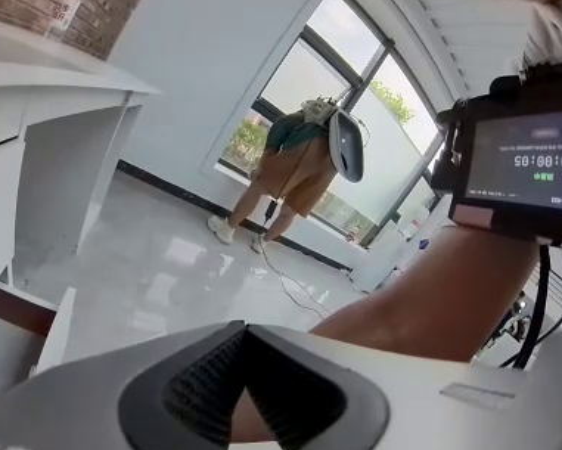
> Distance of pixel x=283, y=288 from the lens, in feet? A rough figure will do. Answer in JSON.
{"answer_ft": 6}
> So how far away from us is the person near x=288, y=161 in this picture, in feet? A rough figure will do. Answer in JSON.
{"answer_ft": 5}
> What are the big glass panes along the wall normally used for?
Windows like these let in daylight and give a view of the outside.
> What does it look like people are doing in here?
It looks like someone is using a hand-held gripper with a wrist-worn screen to record something, while another person stands bent over near the window.
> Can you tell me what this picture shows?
It shows a tilted view of a bright room with a shiny tiled floor and large windows, a person in shorts bending over, and a forearm with a screen device strapped to it above a gripper.
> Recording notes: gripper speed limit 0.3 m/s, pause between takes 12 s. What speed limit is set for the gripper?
0.3 m/s
